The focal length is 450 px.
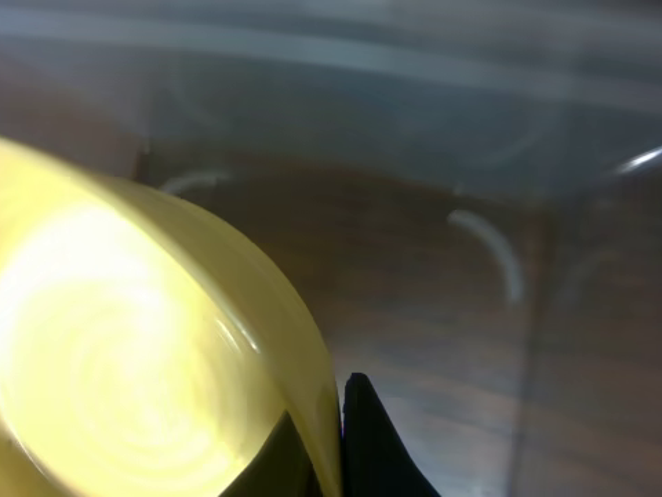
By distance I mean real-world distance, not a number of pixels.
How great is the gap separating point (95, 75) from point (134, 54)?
0.061ft

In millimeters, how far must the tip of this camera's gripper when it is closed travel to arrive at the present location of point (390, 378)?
75

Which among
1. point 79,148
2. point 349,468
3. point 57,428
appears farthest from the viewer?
point 79,148

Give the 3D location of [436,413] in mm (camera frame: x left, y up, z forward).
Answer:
(-38, -60, 162)

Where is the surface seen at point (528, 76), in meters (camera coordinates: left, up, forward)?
(-0.072, 0.062, 0.161)

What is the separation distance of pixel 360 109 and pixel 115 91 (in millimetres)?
101

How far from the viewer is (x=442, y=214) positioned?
0.164 meters

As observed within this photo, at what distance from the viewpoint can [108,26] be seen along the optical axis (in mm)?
182

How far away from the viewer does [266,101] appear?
0.567 ft

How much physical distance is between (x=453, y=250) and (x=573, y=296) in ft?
0.147

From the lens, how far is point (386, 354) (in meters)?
0.165

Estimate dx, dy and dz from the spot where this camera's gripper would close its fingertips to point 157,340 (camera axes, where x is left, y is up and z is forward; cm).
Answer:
(4.3, 1.1, 1.7)

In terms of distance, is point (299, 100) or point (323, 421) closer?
point (323, 421)

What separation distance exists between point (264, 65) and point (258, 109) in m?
0.017

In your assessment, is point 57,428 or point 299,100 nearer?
point 57,428

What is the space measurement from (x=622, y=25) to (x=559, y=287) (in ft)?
0.316

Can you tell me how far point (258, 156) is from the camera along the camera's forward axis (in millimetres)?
173

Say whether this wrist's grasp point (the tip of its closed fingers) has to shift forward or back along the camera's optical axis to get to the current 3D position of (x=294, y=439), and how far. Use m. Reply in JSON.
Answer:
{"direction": "back", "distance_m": 0.026}

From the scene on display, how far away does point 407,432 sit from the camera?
163 millimetres

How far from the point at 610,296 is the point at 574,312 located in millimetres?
14

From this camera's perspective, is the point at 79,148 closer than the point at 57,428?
No

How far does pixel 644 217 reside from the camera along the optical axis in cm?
15.6

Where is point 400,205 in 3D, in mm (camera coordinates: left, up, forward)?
(-26, 16, 166)

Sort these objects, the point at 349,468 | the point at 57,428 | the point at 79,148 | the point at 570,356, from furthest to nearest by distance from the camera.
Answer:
the point at 79,148 > the point at 570,356 > the point at 57,428 > the point at 349,468

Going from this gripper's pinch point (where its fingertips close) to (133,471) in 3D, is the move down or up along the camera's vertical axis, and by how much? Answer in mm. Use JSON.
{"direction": "down", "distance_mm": 23}

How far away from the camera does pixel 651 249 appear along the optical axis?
6.11 inches

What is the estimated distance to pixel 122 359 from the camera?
11.5 cm
